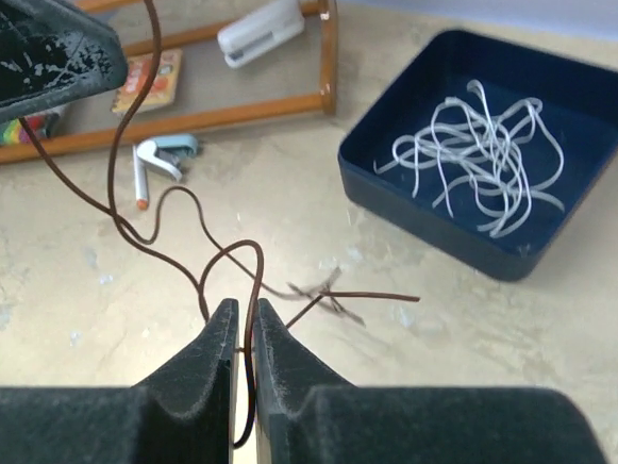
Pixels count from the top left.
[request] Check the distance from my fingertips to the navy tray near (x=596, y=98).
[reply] approximately 41.6 centimeters
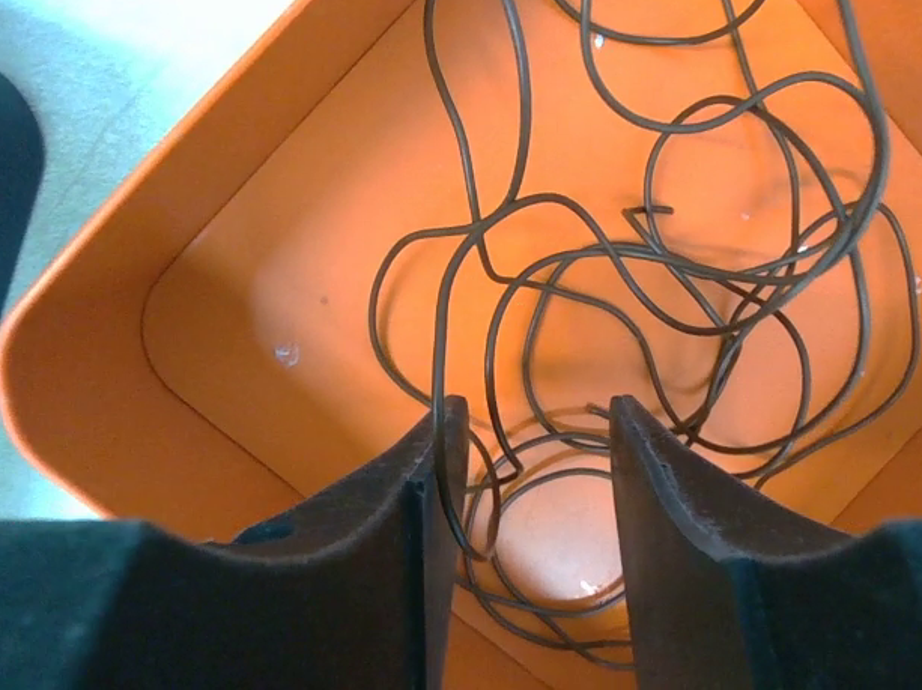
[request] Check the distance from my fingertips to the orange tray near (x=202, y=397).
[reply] approximately 8.7 centimeters
